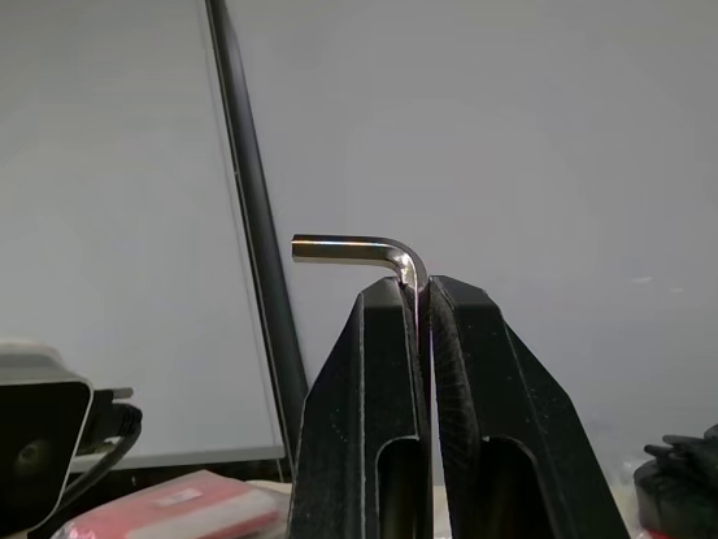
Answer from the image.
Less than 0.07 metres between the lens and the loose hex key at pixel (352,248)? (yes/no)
no

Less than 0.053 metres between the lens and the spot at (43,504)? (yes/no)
no

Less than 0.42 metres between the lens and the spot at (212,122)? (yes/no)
no

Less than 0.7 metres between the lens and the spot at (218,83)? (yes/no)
no

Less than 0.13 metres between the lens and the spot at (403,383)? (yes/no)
yes

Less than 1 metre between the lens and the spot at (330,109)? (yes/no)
yes

